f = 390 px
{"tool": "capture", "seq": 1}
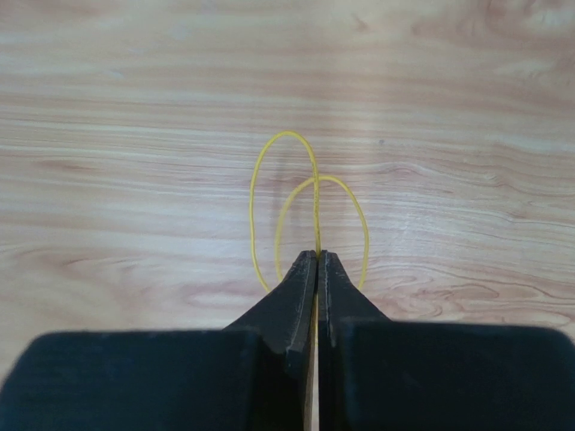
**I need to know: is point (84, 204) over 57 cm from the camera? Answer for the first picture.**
no

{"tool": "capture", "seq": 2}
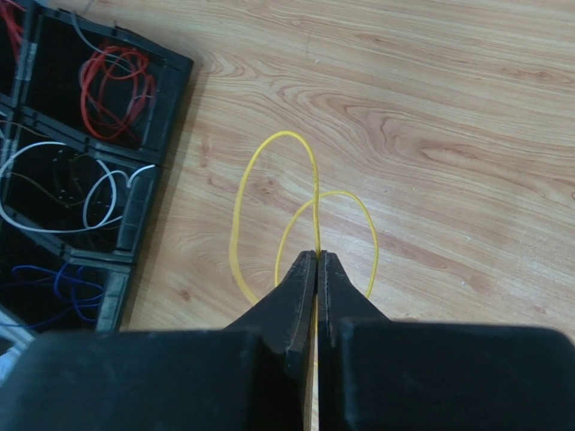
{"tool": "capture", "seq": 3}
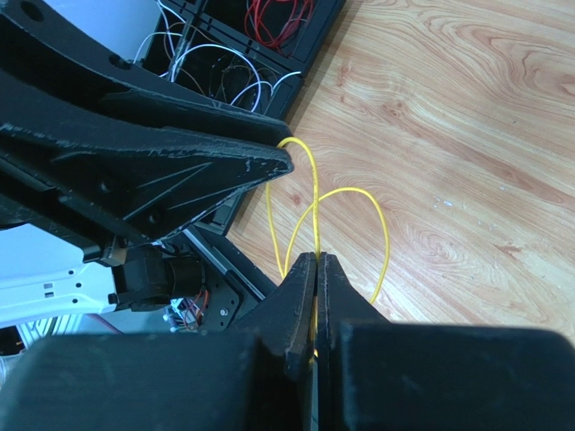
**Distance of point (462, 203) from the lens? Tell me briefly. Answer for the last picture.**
Point (462, 203) lies at roughly 38.4 cm from the camera.

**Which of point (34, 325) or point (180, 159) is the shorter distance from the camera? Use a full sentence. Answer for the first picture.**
For point (34, 325) versus point (180, 159), closer to the camera is point (180, 159).

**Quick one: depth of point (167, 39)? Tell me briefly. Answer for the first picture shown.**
The camera sees point (167, 39) at a depth of 24.4 cm.

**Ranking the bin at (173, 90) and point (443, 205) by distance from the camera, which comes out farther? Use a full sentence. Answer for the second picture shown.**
In terms of distance to the camera, between the bin at (173, 90) and point (443, 205) the larger belongs to the bin at (173, 90).

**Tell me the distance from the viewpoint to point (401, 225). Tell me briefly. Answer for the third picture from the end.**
Looking through the camera, point (401, 225) is about 24.9 cm away.

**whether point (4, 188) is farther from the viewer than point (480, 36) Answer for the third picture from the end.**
yes

